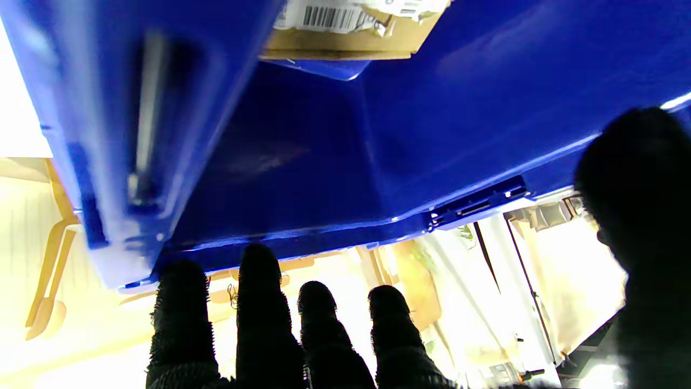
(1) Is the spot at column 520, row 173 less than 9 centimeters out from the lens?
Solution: no
